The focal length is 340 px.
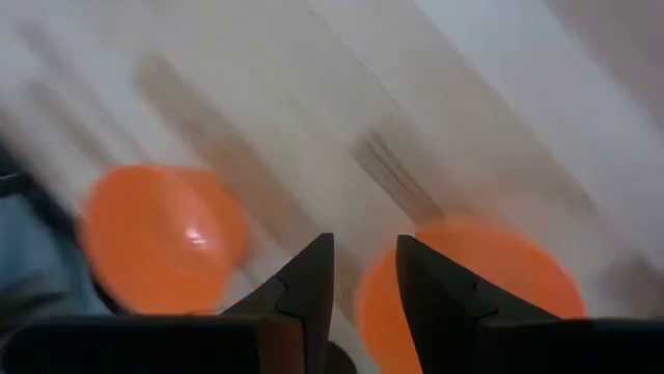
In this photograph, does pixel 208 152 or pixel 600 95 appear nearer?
pixel 600 95

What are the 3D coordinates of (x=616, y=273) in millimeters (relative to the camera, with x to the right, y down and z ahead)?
(173, 52, 205)

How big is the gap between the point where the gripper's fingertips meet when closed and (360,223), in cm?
13.9

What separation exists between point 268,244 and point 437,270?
0.704ft

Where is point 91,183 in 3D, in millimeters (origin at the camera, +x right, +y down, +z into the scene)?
(-234, -6, 318)

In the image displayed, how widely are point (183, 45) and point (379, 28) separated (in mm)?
150

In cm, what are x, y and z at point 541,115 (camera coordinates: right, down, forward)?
(12.1, -4.3, 19.6)

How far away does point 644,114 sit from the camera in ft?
0.60

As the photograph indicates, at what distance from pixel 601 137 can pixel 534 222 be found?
0.199 ft

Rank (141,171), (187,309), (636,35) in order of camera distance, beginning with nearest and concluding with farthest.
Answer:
(636,35), (141,171), (187,309)

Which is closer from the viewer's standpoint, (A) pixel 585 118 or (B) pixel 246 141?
(A) pixel 585 118

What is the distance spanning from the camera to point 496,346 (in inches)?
2.05

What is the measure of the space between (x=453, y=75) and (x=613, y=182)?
11.2cm

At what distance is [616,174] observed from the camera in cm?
19.2

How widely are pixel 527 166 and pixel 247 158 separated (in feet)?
0.64

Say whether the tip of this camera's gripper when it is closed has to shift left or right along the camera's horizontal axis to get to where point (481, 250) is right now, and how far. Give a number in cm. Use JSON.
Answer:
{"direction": "right", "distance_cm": 7.1}

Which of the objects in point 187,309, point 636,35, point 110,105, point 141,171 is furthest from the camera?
point 110,105

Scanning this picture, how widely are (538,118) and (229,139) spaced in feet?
0.70

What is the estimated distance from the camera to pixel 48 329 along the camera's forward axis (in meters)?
0.04

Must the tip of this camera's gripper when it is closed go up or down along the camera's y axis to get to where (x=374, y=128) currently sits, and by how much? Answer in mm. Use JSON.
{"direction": "up", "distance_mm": 60}

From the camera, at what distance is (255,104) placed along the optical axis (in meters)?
0.25

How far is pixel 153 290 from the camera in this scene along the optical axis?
0.27 m

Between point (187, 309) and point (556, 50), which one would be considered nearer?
point (556, 50)

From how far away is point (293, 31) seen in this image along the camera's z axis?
0.743ft

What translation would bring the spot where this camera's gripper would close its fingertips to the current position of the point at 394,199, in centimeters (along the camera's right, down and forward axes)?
(3.0, -1.1, 12.6)

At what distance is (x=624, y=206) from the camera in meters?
0.20

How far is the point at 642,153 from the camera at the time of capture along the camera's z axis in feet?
0.61
